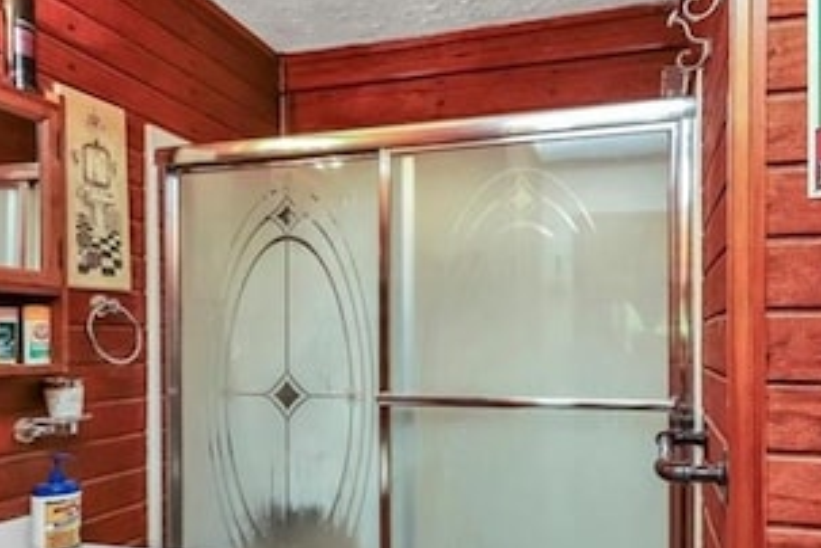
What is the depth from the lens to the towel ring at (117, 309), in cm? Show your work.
Edge pixels: (115, 297), (116, 367)
Physical span parallel to the image plane ~ 18.6 cm
Apparent span = sqrt((116 - 115)**2 + (367 - 297)**2) = 70 px
Focal length ~ 690 px
Depth = focal length * physical span / apparent span = 690 * 18.6 / 70 = 183.3 cm
